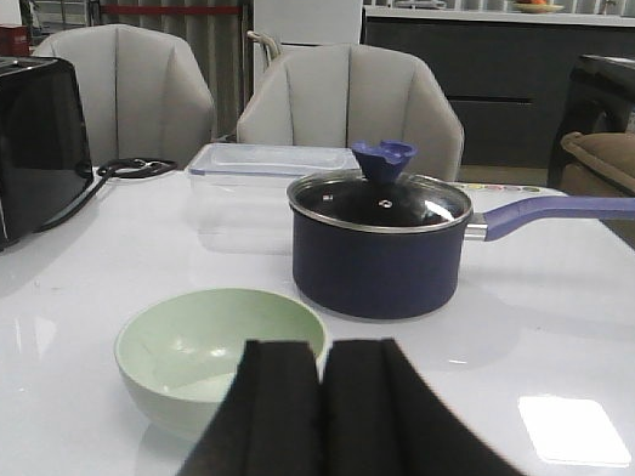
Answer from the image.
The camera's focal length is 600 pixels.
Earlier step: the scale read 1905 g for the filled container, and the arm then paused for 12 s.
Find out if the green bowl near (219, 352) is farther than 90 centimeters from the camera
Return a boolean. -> false
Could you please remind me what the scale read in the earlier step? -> 1905 g
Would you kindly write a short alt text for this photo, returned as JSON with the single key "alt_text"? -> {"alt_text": "A pale green bowl and a lidded dark blue pot on a white table, with gripper fingers in the foreground and two light chairs behind."}
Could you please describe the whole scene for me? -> A white tabletop holds a pale green bowl and a dark blue pot with a lid and a long purple-blue handle, with a clear, shallow tray-like item behind them. A black appliance-like object with a cable stands on the left, and two light-coloured chairs are on the far side of the table. Dark gripper fingers reach in from the bottom edge, and a dark counter is visible in the background.
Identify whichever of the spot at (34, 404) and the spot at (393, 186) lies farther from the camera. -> the spot at (393, 186)
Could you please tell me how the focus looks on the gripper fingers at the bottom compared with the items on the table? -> The gripper fingers look blurry, while the items on the table are fairly sharp.
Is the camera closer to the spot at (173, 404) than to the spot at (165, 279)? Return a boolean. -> true
